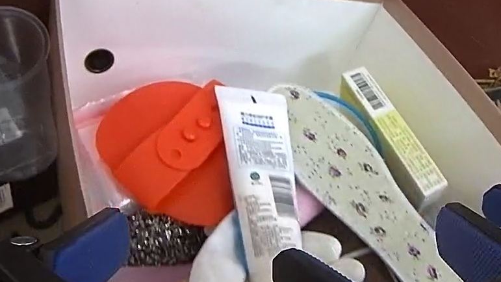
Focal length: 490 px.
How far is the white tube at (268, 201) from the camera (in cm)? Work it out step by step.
Actual size ≈ 3.4 cm
Edge pixels: (234, 207), (295, 197)
Apparent size = √((295 − 234)² + (207 − 197)²) = 62 px
Depth = focal length × actual size ÷ apparent size = 490 × 3.4 ÷ 62 = 26.9 cm
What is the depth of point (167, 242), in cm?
24.6
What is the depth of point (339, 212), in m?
0.273
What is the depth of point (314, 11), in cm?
37.2
